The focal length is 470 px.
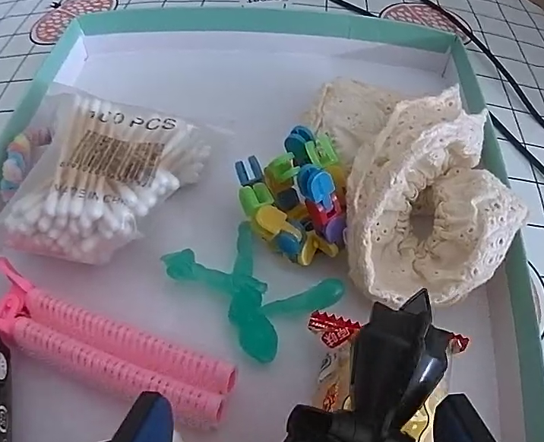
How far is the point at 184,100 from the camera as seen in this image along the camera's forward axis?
0.793 feet

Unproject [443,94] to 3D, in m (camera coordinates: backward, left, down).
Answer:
(-0.185, -0.072, -0.055)

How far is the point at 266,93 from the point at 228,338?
0.442 ft

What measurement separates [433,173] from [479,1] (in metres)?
0.255

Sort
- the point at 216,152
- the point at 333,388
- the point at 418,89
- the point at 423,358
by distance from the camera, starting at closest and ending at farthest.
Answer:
the point at 423,358
the point at 333,388
the point at 216,152
the point at 418,89

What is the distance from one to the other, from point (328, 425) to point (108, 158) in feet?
0.397

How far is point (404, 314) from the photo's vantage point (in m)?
0.112

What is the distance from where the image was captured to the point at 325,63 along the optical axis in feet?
0.854

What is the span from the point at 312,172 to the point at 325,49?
139 mm

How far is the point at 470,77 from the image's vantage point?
0.223 meters

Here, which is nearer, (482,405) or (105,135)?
(482,405)

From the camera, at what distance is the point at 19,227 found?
0.153 metres

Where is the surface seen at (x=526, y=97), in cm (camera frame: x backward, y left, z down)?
(-26.4, -16.2, -8.4)

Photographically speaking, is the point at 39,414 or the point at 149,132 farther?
the point at 149,132

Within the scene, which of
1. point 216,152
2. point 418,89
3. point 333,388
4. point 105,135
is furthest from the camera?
point 418,89

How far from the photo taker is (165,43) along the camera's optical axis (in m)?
0.264

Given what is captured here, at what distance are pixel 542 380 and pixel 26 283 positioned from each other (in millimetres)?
188

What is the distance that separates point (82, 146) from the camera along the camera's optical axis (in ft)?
0.552

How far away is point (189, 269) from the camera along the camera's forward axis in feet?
0.564

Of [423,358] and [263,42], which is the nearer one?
[423,358]

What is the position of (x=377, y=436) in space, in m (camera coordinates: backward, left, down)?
(-0.105, -0.026, 0.053)

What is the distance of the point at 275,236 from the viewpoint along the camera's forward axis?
0.169 m

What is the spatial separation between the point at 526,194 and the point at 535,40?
0.173 meters
